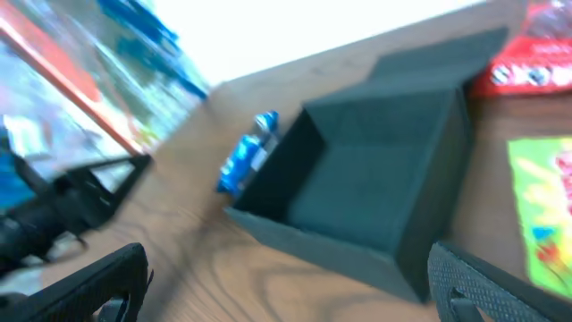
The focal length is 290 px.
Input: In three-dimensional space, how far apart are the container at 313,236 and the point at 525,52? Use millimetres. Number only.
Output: 317
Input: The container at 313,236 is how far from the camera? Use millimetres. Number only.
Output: 235
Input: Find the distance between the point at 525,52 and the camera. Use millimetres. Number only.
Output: 319
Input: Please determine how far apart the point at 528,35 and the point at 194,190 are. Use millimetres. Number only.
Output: 563
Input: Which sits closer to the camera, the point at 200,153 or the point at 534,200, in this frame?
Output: point at 534,200
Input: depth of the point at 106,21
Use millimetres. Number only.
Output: 863
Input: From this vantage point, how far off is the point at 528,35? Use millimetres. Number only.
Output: 330
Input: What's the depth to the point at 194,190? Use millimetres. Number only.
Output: 581
